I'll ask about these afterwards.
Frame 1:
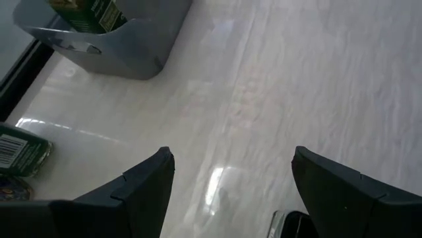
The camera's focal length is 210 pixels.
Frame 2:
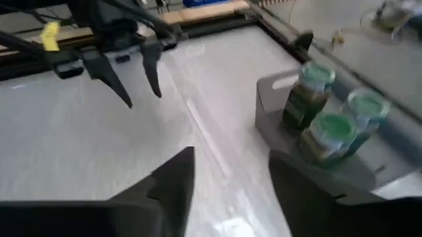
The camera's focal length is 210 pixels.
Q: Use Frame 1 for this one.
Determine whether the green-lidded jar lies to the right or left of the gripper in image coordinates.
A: left
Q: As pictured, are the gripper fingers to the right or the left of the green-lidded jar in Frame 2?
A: left
